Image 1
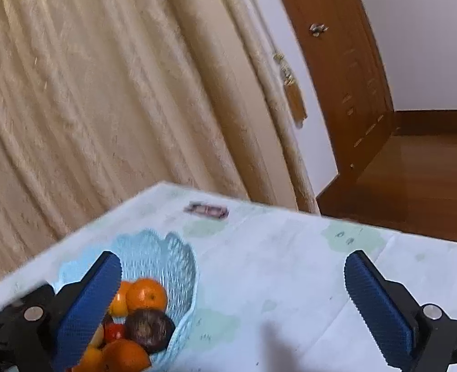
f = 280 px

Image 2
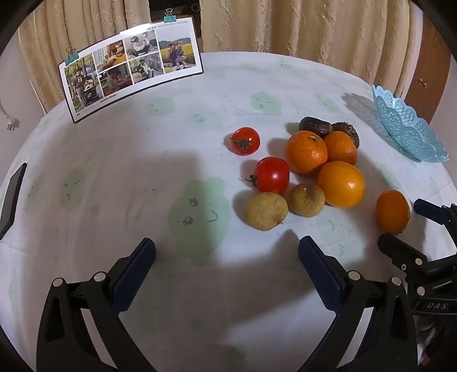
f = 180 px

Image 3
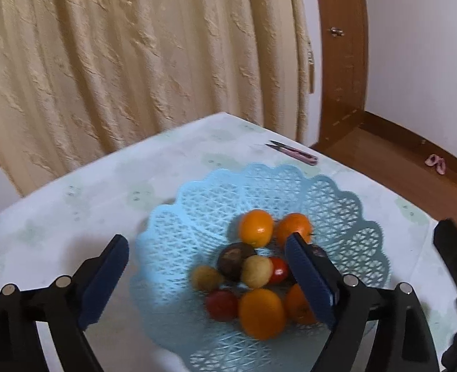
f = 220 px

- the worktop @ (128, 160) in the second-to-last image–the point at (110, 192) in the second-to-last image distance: 40mm
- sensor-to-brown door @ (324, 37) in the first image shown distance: 1345mm
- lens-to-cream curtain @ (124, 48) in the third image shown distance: 467mm
